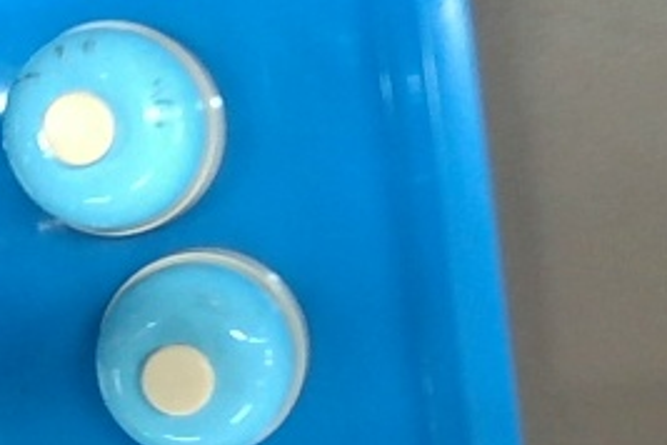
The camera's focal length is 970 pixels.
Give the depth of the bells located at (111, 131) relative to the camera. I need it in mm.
Around 264mm.
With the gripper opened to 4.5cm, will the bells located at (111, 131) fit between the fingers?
No
